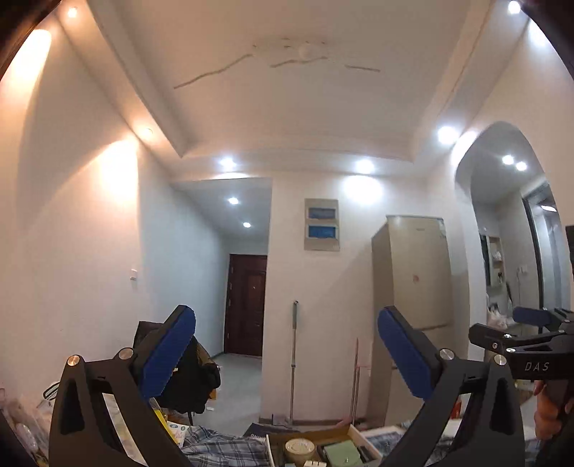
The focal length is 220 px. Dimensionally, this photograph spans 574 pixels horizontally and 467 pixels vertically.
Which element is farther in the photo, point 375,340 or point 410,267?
point 375,340

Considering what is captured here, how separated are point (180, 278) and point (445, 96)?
346.8 cm

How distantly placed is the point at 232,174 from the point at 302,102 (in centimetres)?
109.3

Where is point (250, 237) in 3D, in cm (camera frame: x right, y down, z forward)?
(-74.9, -9.6, 455.6)

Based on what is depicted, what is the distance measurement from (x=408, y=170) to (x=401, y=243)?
1.082 m

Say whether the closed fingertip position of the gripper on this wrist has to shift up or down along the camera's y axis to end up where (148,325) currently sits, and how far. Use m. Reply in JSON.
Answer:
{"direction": "down", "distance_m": 0.556}

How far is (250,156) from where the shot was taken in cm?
203.8

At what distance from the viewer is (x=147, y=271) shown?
1.962 metres

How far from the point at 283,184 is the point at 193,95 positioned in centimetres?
124.7

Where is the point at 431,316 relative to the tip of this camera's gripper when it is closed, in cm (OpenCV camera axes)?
(101.0, 47.9, 110.9)

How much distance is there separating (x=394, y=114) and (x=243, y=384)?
3.543 metres

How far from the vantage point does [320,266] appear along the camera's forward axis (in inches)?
75.48

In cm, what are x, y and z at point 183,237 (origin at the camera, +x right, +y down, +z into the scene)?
(-140.1, -7.3, 277.1)

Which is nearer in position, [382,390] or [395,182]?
[382,390]

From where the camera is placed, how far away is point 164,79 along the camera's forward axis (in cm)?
119.8

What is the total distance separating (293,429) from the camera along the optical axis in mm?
1378

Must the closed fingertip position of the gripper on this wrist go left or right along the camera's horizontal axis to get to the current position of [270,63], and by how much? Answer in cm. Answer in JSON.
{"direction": "left", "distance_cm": 11.4}

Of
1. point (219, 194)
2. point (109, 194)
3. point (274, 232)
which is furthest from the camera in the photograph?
point (219, 194)

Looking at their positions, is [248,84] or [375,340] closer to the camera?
[248,84]

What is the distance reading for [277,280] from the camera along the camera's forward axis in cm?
190.6

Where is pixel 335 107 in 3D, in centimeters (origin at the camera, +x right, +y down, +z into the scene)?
(41.4, -112.8, 157.2)

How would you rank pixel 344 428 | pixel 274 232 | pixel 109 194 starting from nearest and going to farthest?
pixel 344 428 → pixel 109 194 → pixel 274 232

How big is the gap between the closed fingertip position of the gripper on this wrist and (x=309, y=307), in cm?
177.0

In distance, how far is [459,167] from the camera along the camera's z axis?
143.1 centimetres

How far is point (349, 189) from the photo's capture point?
2.133 m

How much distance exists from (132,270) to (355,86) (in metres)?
2.505

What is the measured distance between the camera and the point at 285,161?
2112 millimetres
